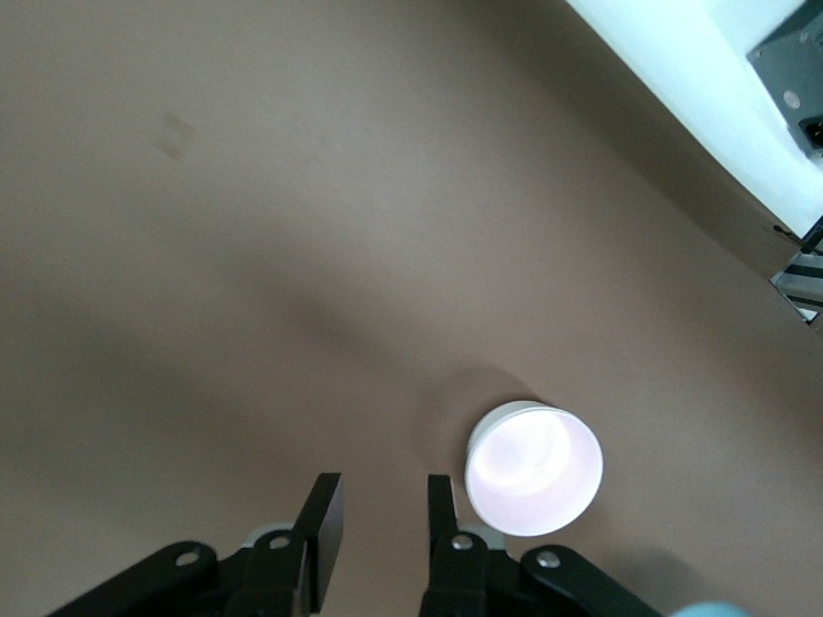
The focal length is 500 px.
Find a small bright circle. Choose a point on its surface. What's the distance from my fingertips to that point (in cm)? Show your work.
Where the fingertips would meet: pixel (384, 502), depth ≈ 16.4 cm
Small bright circle: pixel (535, 459), depth ≈ 46.2 cm
Ahead = object depth − fingertip depth = 46.2 − 16.4 = 29.8 cm
Right of the fingertips ≈ 12.2 cm
Down from the fingertips ≈ 7.3 cm
Straight-line distance = √(ahead² + right² + down²) = √(29.8² + 12.2² + 7.3²) = 33.0 cm
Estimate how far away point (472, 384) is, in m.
0.452
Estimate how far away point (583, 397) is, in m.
0.468
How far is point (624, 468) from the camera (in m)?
0.490
